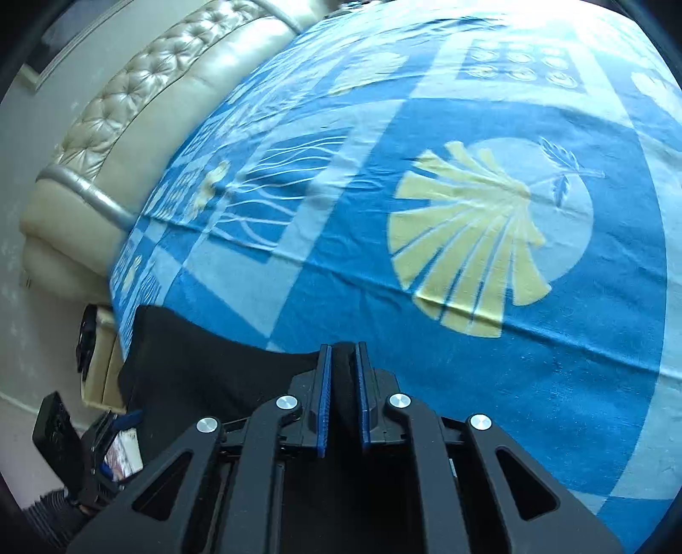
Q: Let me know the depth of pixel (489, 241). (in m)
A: 0.128
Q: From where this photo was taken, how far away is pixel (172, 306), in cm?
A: 29.2
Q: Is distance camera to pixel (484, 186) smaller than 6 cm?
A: No.
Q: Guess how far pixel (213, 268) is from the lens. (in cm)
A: 26.4
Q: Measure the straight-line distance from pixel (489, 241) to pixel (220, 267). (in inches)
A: 9.7
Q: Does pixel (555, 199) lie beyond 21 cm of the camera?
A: No.
